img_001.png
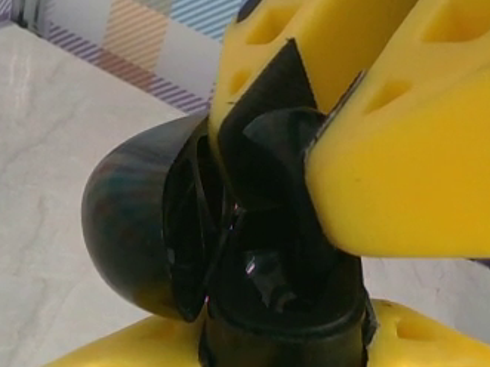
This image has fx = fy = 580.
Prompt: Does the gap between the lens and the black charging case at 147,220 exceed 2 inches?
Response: Yes.

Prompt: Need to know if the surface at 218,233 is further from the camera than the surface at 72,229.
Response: No.

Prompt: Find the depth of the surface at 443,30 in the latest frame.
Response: Around 2.8 inches.

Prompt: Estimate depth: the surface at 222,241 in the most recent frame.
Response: Around 3.2 inches.

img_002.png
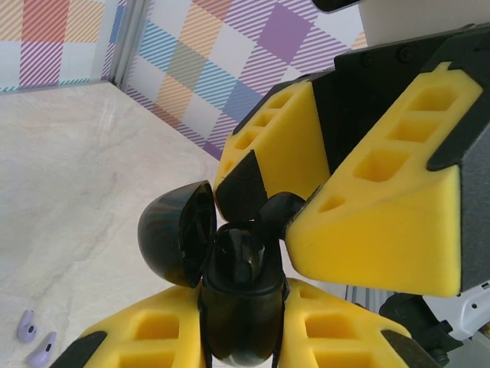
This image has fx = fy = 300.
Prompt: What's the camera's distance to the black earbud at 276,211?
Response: Around 3.2 inches.

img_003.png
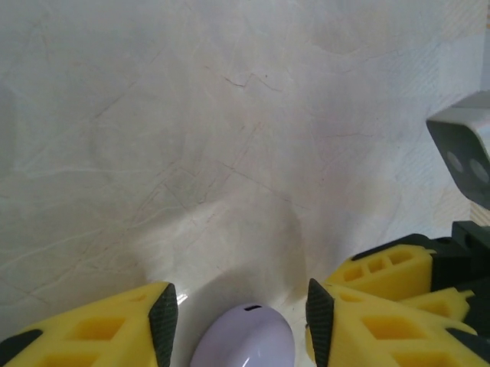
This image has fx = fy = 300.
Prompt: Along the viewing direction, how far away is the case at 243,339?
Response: Around 4.1 inches.

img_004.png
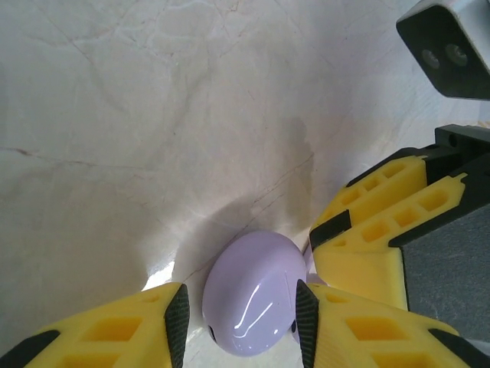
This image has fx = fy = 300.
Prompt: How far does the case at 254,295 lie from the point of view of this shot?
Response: Around 4.2 inches.

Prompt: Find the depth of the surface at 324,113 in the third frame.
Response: Around 6.1 inches.

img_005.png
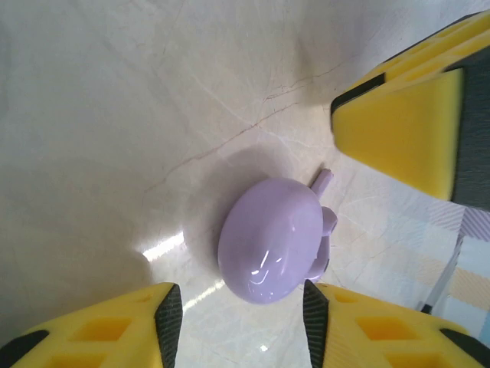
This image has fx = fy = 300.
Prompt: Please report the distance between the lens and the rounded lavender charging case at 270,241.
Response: Around 3.9 inches.

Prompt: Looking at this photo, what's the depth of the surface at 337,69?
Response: Around 5.4 inches.

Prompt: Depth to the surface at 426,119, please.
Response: Around 3.1 inches.

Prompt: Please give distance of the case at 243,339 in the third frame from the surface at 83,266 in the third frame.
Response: Around 2.3 inches.

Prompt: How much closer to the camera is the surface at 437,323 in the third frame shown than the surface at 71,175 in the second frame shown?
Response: 15.8 inches.

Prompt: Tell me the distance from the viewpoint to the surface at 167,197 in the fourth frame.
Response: Around 3.8 inches.

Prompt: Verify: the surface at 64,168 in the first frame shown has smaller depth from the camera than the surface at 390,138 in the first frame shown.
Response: No.

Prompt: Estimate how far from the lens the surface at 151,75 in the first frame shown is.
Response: Around 32.5 inches.

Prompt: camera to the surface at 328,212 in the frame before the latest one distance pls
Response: Around 5.9 inches.

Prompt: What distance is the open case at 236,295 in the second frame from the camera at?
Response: Around 2.5 inches.

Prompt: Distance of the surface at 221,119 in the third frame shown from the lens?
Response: Around 4.3 inches.

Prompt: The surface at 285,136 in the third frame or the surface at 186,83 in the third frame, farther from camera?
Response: The surface at 285,136 in the third frame.

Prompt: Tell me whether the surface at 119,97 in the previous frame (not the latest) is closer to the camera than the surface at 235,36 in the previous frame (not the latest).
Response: Yes.

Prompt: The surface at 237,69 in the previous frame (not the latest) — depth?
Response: Around 4.3 inches.

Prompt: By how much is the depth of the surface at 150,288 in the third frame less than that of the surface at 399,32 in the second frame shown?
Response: 1.9 inches.

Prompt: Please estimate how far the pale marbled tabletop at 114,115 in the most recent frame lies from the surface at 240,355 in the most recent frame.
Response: Around 4.9 inches.

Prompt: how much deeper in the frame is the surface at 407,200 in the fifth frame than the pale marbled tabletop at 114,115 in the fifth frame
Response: Around 7.7 inches.

